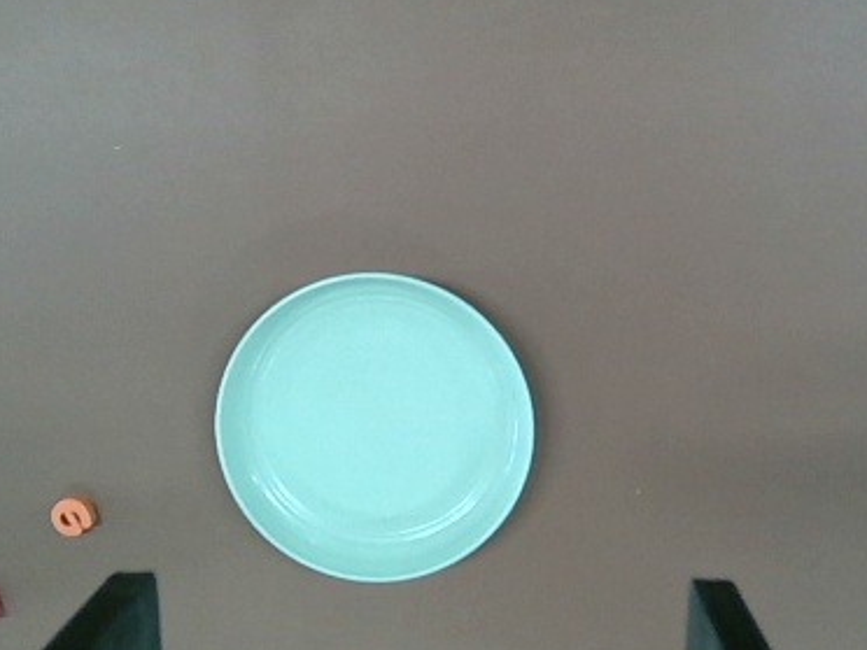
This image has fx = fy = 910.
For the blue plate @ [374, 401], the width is 7.8 in.
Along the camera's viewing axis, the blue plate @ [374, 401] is 22.8 in out.
